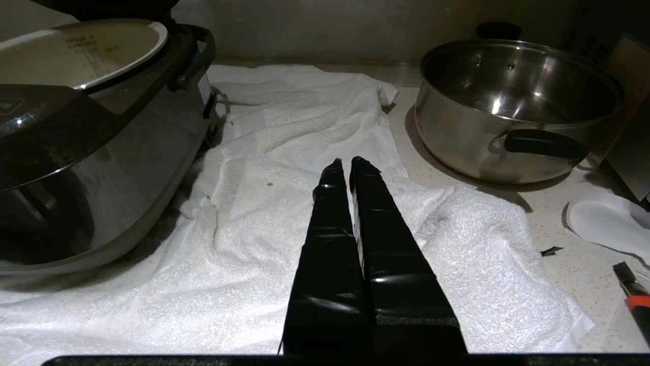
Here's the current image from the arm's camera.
[request] Give me the range from the camera to the surface at (66, 187). A rough figure will do. Use a full sentence.
[reply] From the viewpoint of this photo, the surface at (66, 187) is 26 cm away.
[request] What's the distance to the white towel at (285, 132) from the camera position? A rough figure will do. Use a full sentence.
[reply] The z-distance from the camera to the white towel at (285, 132) is 51 cm.
[request] Between the surface at (421, 39) and the white towel at (285, 132), what's the distance? A rough figure will do. Use a full sentence.
[reply] The estimated distance from the white towel at (285, 132) to the surface at (421, 39) is 33 cm.
[request] Going by depth from the camera, is the surface at (513, 295) the nearer one relative to the surface at (577, 293)?
[reply] Yes.
[request] Which of these two is further from the camera: the surface at (153, 194), the surface at (421, 39)? Use a full sentence.
[reply] In this photo, of the surface at (153, 194) and the surface at (421, 39), the more distant one is the surface at (421, 39).
[request] Between the surface at (394, 132) and the surface at (20, 296), which is at greater depth? Use a full sentence.
[reply] Comparing the surface at (20, 296) and the surface at (394, 132), the more distant object is the surface at (394, 132).
